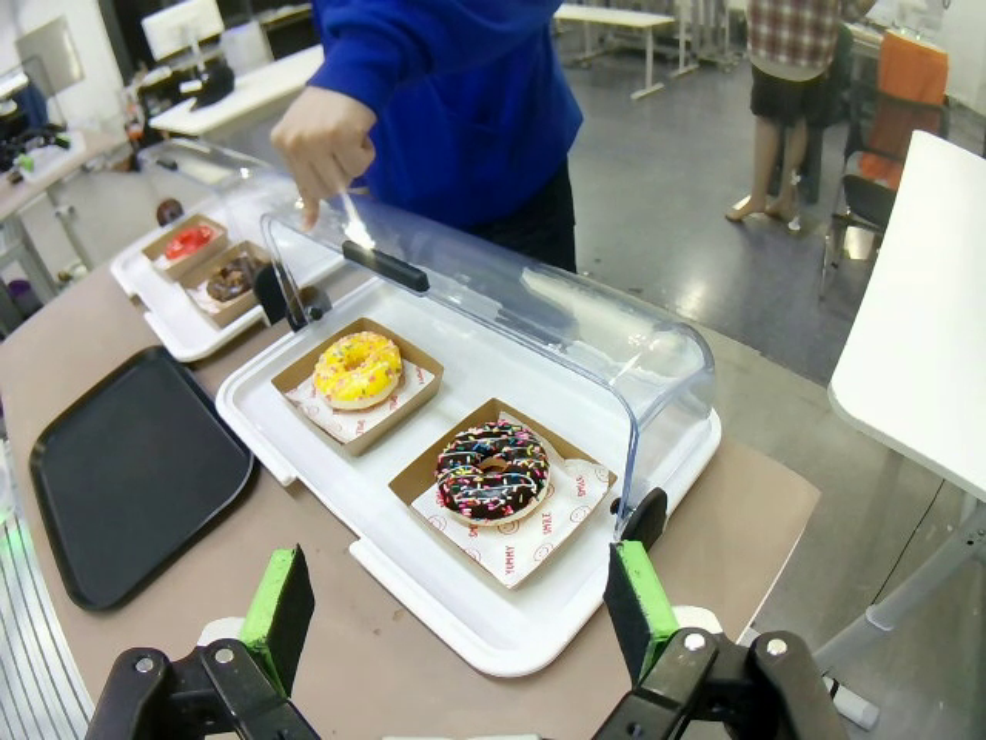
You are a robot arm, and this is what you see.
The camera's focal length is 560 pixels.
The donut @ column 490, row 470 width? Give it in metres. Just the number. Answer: 0.091
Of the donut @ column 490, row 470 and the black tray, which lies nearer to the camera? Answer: donut
